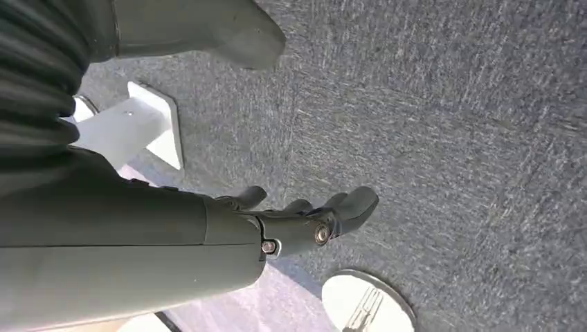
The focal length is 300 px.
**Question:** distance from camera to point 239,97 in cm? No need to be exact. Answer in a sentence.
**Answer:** The range from the camera to point 239,97 is 82 centimetres.

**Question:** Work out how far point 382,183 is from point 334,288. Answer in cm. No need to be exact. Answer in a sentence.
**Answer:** The real-world distance between point 382,183 and point 334,288 is approximately 38 centimetres.

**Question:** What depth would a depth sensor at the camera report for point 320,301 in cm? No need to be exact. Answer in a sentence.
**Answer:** Seen from the camera, point 320,301 lies at a depth of 101 centimetres.

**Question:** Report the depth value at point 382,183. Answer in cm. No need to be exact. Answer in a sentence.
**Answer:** Looking through the camera, point 382,183 is about 68 centimetres away.

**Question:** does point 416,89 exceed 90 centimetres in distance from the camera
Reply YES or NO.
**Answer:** NO.

